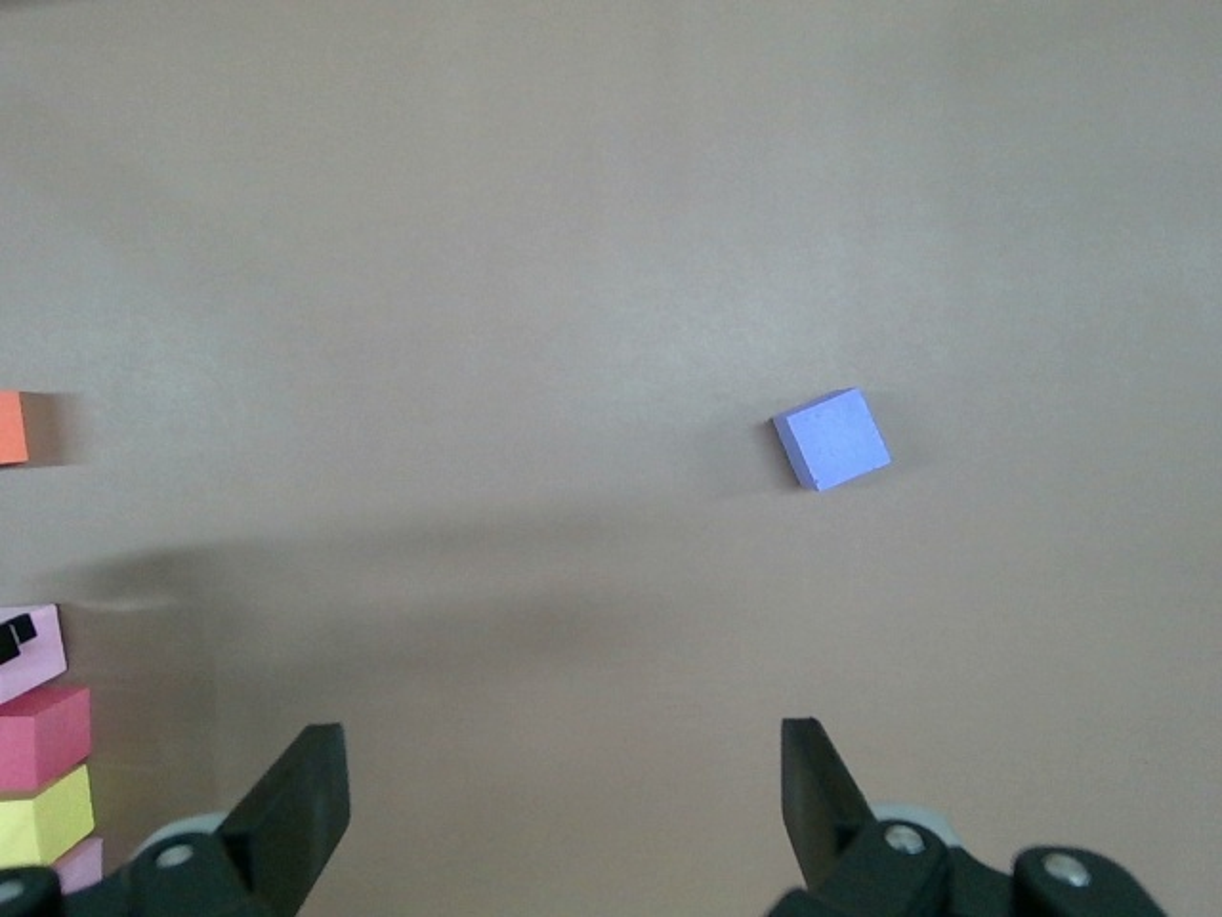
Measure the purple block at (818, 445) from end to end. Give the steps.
Physical span: about 6.7 cm
Edges: (788, 458), (873, 423)
Span in the image = sqrt((873 - 788)^2 + (458 - 423)^2) = 92 px
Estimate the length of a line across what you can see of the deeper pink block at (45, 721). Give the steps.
Physical span: about 7.4 cm
Edges: (45, 686), (45, 782)
Span in the image = 782 - 686 = 96 px
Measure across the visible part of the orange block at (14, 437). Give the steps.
Physical span: about 5.8 cm
Edges: (14, 392), (14, 463)
Span in the image = 463 - 392 = 71 px
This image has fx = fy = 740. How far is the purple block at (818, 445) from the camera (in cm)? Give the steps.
Distance = focal length * physical span / span in the image = 740 * 6.7 / 92 = 53.9 cm
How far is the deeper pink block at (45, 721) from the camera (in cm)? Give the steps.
Distance = focal length * physical span / span in the image = 740 * 7.4 / 96 = 57.0 cm
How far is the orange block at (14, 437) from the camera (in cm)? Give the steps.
Distance = focal length * physical span / span in the image = 740 * 5.8 / 71 = 60.5 cm
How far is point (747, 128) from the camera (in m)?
0.588
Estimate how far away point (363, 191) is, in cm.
59.8
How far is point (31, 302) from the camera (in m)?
0.611
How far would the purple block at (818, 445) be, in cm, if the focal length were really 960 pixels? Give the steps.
Distance = focal length * physical span / span in the image = 960 * 6.7 / 92 = 69.9 cm
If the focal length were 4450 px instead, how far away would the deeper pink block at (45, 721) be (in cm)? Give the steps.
Distance = focal length * physical span / span in the image = 4450 * 7.4 / 96 = 343.0 cm
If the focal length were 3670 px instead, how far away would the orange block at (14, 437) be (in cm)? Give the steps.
Distance = focal length * physical span / span in the image = 3670 * 5.8 / 71 = 299.8 cm
